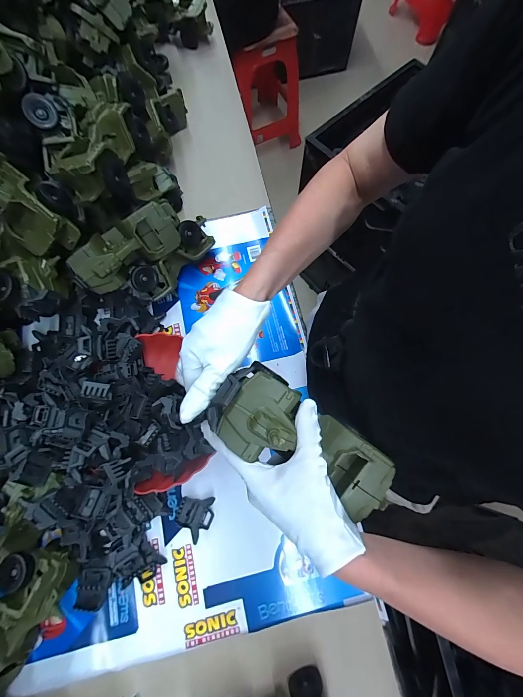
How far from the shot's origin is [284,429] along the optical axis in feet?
0.86

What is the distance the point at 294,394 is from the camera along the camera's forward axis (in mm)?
273

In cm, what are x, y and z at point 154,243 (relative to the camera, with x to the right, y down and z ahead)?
(-18.3, -18.0, 50.1)

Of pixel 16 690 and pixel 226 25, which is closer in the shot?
pixel 16 690

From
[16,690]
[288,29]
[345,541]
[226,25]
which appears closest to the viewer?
[345,541]

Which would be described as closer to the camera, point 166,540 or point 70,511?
point 70,511

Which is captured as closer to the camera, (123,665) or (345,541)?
(345,541)

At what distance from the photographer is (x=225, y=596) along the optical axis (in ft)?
1.45

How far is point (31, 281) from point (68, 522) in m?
0.34

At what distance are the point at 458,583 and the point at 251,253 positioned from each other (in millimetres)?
559

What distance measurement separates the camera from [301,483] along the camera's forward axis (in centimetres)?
26.0

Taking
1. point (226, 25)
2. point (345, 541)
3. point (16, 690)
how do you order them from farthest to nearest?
point (226, 25)
point (16, 690)
point (345, 541)

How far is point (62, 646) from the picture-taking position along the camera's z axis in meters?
0.42

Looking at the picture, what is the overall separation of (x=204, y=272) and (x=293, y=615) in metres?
0.59

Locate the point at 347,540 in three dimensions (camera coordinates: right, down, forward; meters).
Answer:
(0.071, 0.159, 0.243)

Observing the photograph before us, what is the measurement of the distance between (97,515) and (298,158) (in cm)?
171.8

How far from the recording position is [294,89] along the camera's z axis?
4.372 ft

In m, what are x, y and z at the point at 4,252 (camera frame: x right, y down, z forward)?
(-0.378, -0.142, 0.433)

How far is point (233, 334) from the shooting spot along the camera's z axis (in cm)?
27.7

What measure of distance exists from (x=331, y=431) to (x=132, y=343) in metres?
0.36

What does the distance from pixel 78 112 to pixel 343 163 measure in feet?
1.54

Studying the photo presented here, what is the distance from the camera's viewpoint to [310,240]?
1.026 ft

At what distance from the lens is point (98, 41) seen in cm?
49.6
